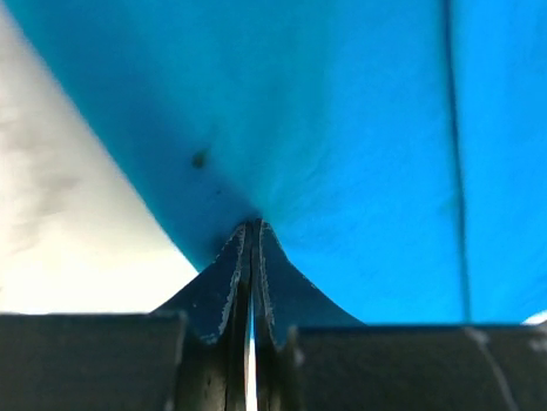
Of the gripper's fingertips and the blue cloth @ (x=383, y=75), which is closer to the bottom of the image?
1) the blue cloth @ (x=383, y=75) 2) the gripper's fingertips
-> 2)
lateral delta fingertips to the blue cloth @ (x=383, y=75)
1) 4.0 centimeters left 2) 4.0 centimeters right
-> 2)
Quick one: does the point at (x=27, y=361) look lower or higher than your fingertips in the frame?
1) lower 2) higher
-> 1)
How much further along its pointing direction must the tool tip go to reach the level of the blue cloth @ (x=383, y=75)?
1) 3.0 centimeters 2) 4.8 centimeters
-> 1)
